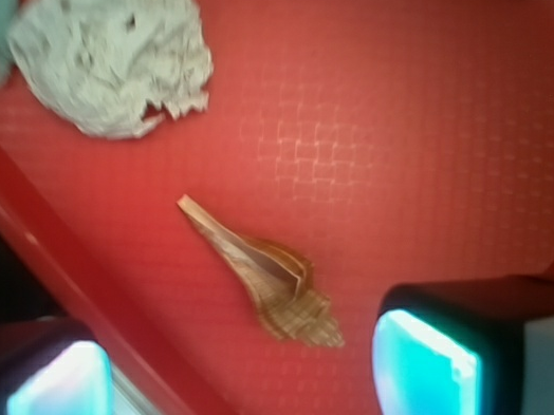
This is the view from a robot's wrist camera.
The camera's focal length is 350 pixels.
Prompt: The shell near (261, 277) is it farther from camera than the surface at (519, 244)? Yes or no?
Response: No.

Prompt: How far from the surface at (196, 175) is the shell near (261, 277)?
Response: The distance is about 54 mm.

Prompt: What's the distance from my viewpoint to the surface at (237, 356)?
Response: It's 161 mm away.

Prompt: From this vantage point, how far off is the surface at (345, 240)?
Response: 166 mm or so.

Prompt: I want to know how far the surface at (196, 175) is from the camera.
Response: I'd estimate 155 mm.

